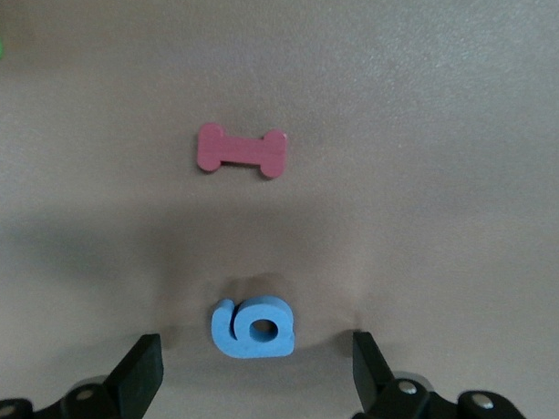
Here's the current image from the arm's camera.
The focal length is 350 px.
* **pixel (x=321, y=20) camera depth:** 12.8 cm
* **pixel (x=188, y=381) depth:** 15.5 cm
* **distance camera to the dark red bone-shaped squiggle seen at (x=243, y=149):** 12.9 cm
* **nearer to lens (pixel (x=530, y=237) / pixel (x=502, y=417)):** pixel (x=502, y=417)
